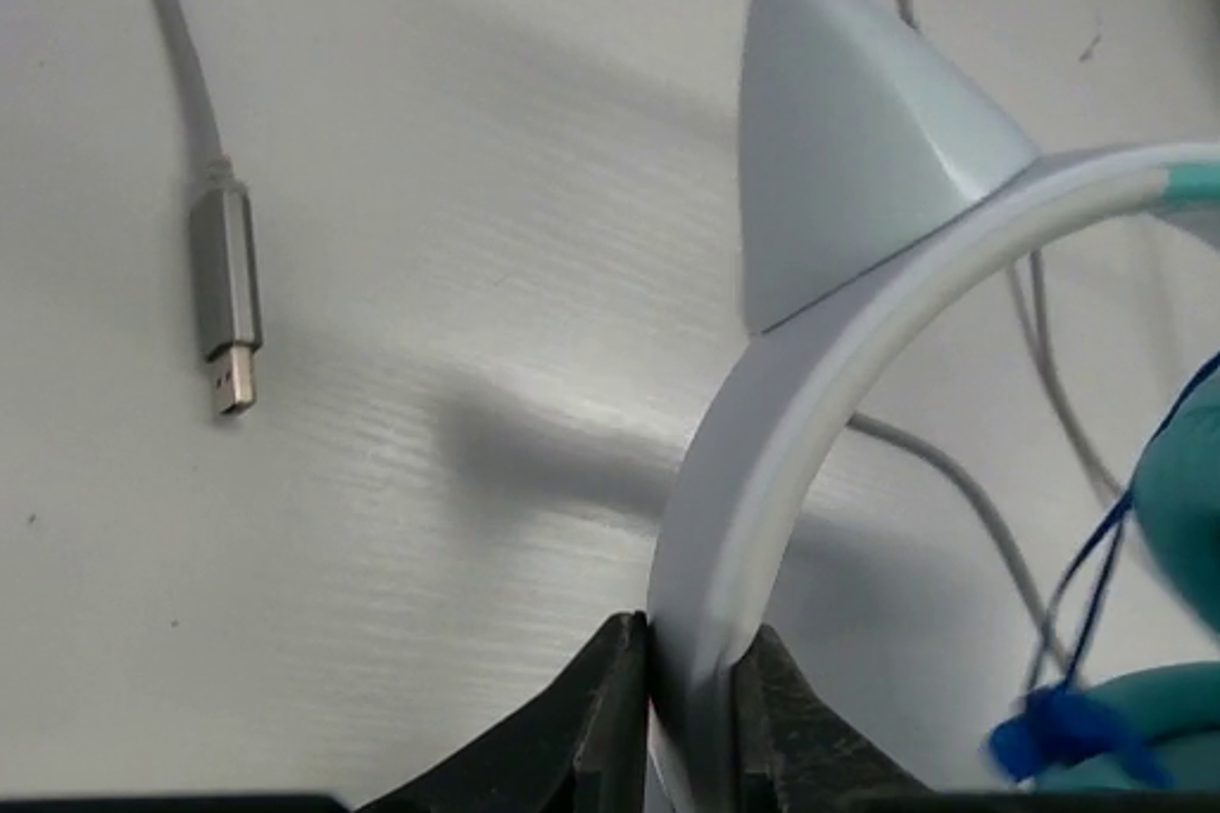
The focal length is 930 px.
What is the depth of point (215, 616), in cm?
19.3
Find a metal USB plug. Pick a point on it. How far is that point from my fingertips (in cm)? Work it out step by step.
Where the fingertips would meet: at (693, 637), depth ≈ 14.9 cm
Metal USB plug: at (224, 255), depth ≈ 18.9 cm
Forward = object depth - fingertip depth = 18.9 - 14.9 = 4.0 cm
Right of the fingertips ≈ -9.8 cm
Down from the fingertips ≈ -7.4 cm
Straight-line distance = √(forward² + right² + down²) = √(4.0² + (-9.8)² + (-7.4)²) = 12.9 cm
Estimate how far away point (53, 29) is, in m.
0.192
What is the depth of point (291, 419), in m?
0.205
